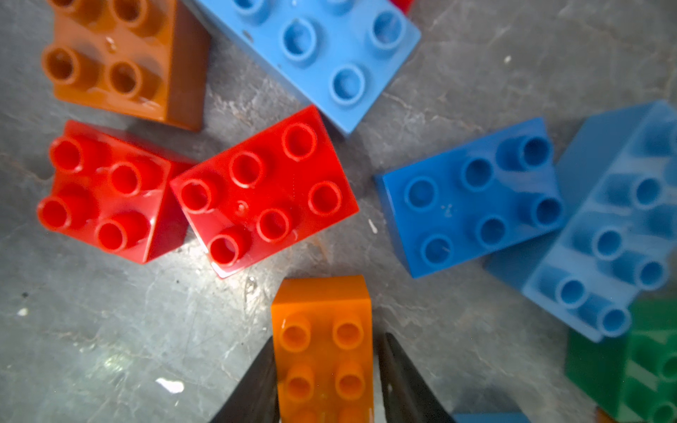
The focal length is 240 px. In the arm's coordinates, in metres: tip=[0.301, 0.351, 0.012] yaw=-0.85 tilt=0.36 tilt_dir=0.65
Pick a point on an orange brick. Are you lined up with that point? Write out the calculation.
Orange brick: pixel (322, 347)
Going straight down, the gripper lands at: (333, 346)
Offset right in the image ≈ -0.004 m
Offset up in the image ≈ 0.012 m
Image right, in the arm's axes = (cos(yaw), sin(yaw)) = (cos(-0.85), sin(-0.85)) = (0.660, -0.751)
Image up, in the arm's axes = (-sin(yaw), cos(yaw)) = (0.751, 0.660)
Move = offset right × image right + offset up × image up = -0.004 × (0.660, -0.751) + 0.012 × (0.751, 0.660) = (0.006, 0.011) m
Target = tip + move = (0.301, 0.351) + (0.006, 0.011) = (0.307, 0.362) m
Length of the move = √(0.006² + 0.011²) = 0.013 m
Lined up (within 0.02 m)? 0.013 < 0.02, so yes
